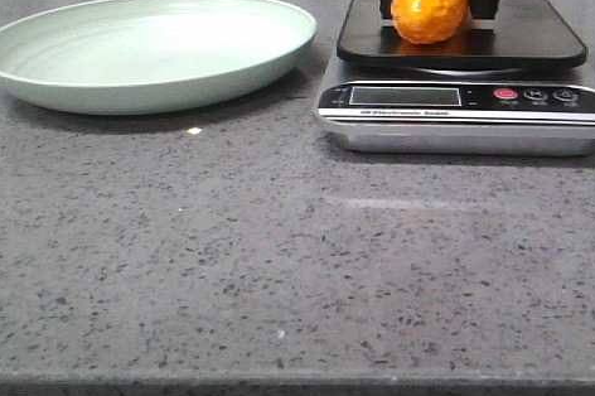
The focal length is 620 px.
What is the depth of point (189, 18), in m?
0.48
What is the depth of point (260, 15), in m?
0.47
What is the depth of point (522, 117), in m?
0.29
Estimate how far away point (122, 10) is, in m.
0.47
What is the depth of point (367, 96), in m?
0.32
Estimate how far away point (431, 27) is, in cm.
31.0
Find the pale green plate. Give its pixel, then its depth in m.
(81, 58), 0.425 m
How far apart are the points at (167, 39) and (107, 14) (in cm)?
4.6
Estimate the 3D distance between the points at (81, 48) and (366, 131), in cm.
26.5
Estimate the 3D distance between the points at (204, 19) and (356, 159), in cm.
24.1
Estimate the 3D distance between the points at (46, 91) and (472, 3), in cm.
23.3
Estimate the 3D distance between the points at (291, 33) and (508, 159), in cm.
20.9
